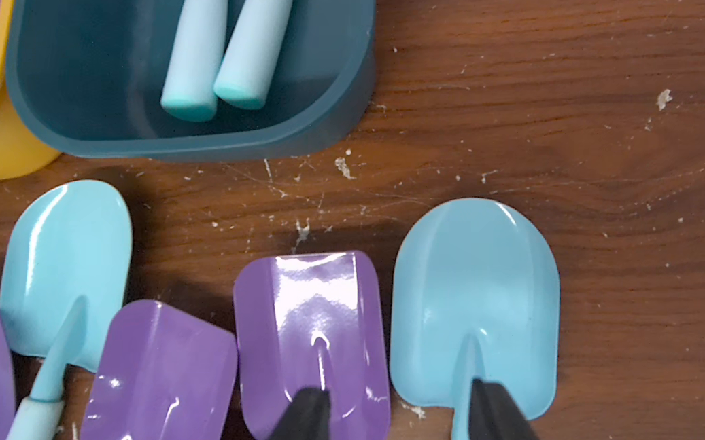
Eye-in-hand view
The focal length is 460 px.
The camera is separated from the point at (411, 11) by 0.24 metres.
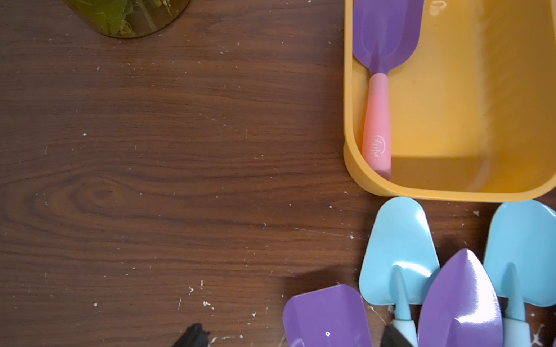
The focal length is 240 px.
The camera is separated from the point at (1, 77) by 0.28 metres.
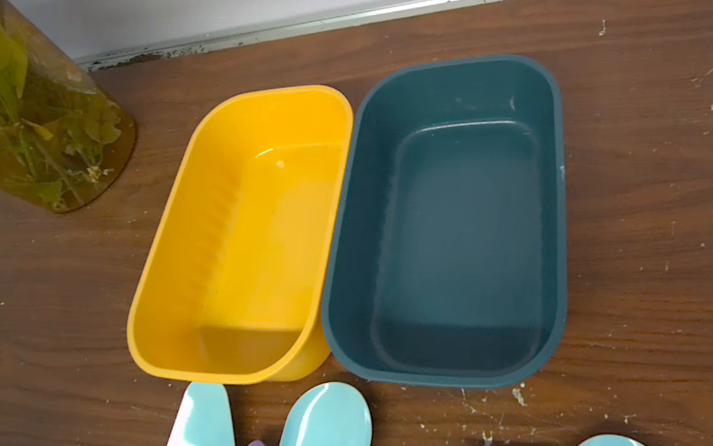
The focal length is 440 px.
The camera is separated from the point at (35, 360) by 0.50 metres.
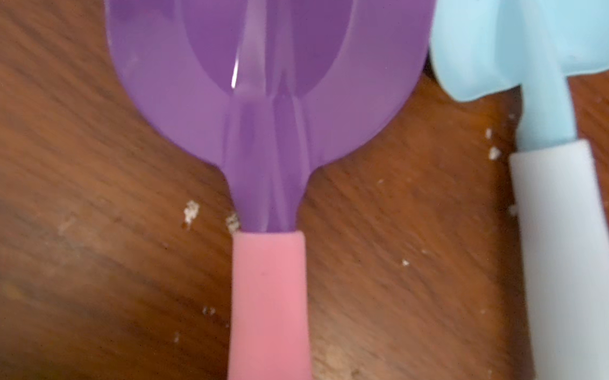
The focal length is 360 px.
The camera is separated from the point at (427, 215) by 0.11 metres.
